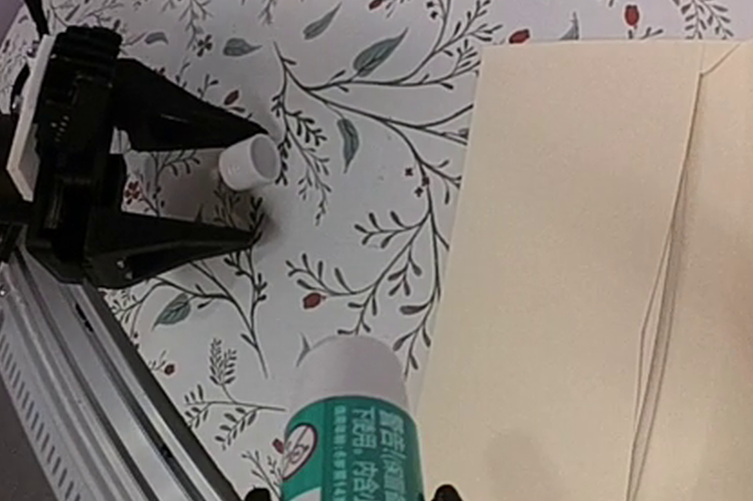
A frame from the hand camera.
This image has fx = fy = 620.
Q: From what you can see, is the small white cap at (252, 163) narrow enough to fit between fingers opened to 7 cm? Yes or no?
A: yes
Q: Getting the small white cap at (252, 163) to the cream envelope means moving it which way on screen, right or left?
A: right
Q: Taking the small white cap at (252, 163) as the reference, is the cream envelope closer or farther from the camera's point of view?
A: closer
